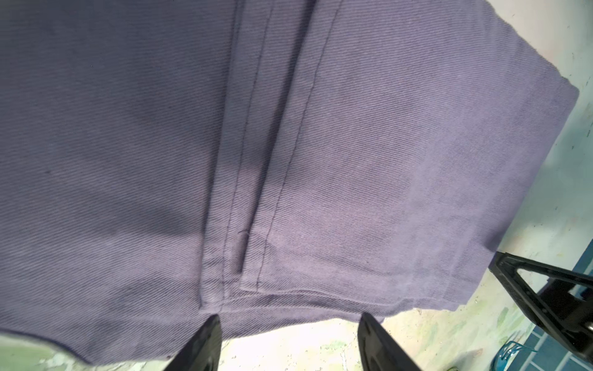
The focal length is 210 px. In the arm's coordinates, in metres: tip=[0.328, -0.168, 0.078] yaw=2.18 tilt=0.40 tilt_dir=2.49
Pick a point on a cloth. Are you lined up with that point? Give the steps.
Cloth: at (275, 164)
Going straight down, the gripper lands at: (260, 257)
Gap right in the picture ≈ 0.012 m
Gap up in the picture ≈ 0.056 m
Picture right, in the arm's axes = (cos(yaw), sin(yaw)) = (cos(2.18), sin(2.18)) = (-0.572, 0.820)
Picture up, in the arm's axes = (-sin(yaw), cos(yaw)) = (-0.820, -0.572)
Move = gap right × picture right + gap up × picture up = 0.012 × (-0.572, 0.820) + 0.056 × (-0.820, -0.572) = (-0.053, -0.022) m
New position = tip + move = (0.328, -0.168) + (-0.053, -0.022) = (0.275, -0.190) m
Distance to move = √((-0.053)² + (-0.022)²) = 0.057 m
Lined up (within 0.02 m)? 0.057 ≥ 0.02, so no
